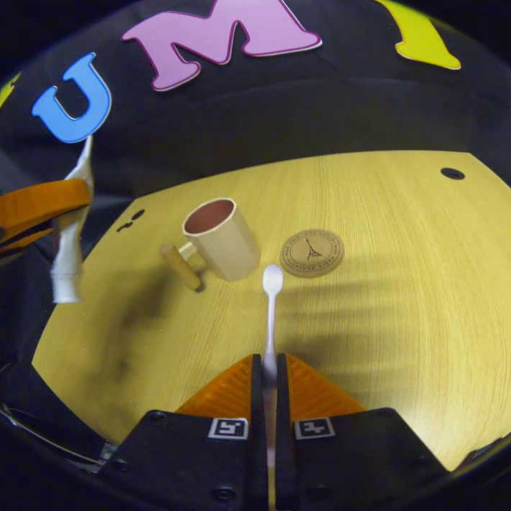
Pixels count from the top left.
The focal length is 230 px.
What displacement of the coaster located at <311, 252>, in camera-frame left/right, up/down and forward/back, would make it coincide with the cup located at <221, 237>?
Left 11.5 centimeters; up 1.9 centimeters; back 4.6 centimeters.

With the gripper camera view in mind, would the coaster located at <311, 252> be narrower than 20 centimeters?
Yep.

